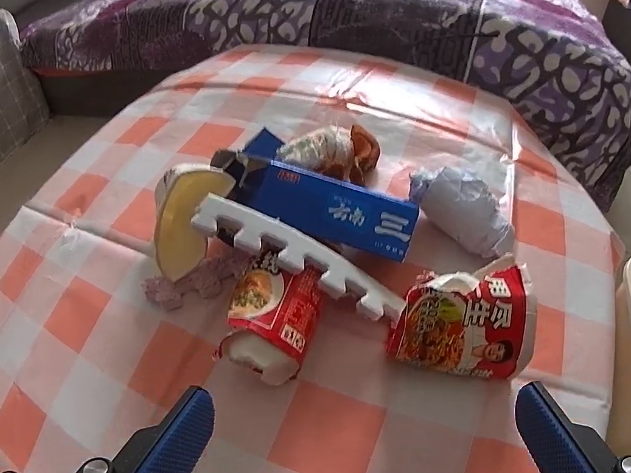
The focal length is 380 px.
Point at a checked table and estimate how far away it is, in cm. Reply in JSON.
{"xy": [87, 370], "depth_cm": 19.8}
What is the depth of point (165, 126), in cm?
34.5
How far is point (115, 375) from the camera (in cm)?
19.9
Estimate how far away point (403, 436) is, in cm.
19.6
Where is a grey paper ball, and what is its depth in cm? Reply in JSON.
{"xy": [464, 209], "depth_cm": 23.2}
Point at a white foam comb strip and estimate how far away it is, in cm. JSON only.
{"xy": [303, 256], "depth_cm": 18.9}
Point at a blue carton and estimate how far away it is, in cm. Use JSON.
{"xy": [336, 206], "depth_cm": 21.0}
